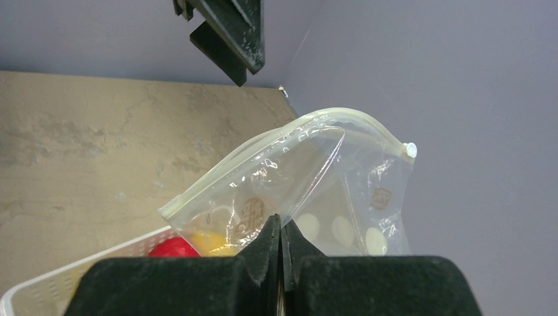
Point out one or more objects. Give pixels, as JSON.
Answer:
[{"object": "bag", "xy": [303, 191]}]

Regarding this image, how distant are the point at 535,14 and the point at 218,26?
0.54 meters

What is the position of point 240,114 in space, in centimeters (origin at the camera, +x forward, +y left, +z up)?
(80.4, 12.3, 13.4)

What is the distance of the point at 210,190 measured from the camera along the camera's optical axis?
16.2 centimetres

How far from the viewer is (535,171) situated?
0.48 meters

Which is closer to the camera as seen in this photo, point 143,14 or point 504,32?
point 504,32

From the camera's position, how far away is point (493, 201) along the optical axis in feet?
1.75

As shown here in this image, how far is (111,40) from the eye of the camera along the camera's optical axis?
64.9cm

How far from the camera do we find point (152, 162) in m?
0.58

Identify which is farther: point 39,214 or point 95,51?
point 95,51

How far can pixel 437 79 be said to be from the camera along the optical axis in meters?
0.59

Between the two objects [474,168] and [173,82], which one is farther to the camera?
[173,82]

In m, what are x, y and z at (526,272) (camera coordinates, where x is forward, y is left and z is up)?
(0.503, -0.431, -0.198)

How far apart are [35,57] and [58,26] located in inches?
3.72

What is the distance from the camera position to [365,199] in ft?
0.86

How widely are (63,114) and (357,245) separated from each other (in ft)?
2.04

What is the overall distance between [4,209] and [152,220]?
0.20 metres

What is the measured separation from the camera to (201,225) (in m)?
0.17
